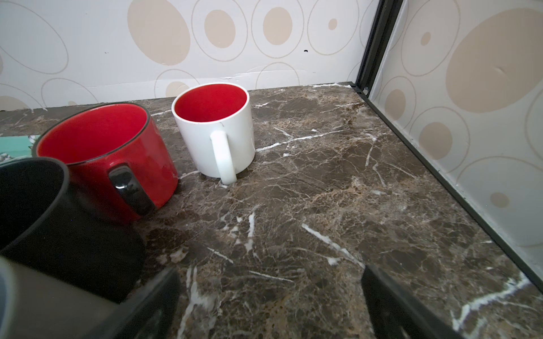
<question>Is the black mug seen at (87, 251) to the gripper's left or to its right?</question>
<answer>Left</answer>
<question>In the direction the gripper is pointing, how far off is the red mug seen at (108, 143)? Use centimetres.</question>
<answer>13.5 centimetres</answer>
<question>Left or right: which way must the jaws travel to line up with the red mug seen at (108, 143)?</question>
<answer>Left</answer>
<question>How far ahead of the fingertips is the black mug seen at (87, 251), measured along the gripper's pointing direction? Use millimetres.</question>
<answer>27 millimetres</answer>
